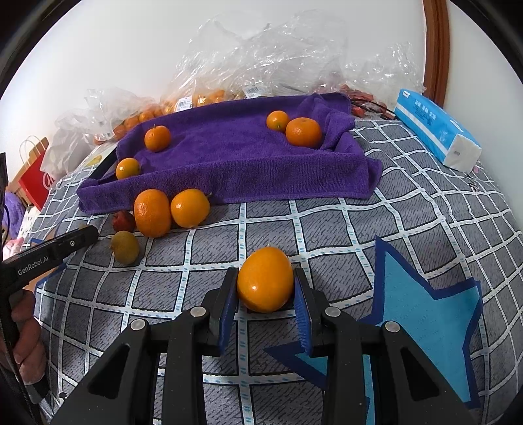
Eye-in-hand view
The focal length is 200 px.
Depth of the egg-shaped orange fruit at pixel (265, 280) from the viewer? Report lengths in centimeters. 9.9 centimeters.
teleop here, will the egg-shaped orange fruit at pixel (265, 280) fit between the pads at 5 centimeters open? Yes.
